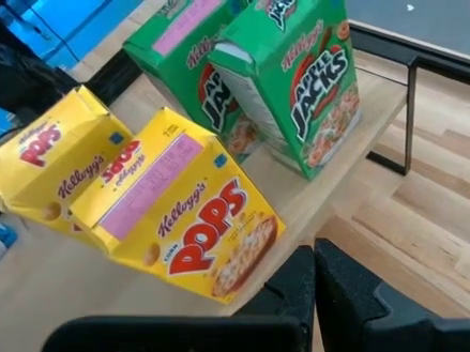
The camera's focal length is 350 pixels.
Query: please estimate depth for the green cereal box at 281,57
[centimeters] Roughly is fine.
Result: 18 cm
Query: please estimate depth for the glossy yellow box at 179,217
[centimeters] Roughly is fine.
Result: 17 cm
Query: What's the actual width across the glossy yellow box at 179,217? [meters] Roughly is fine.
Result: 0.07 m
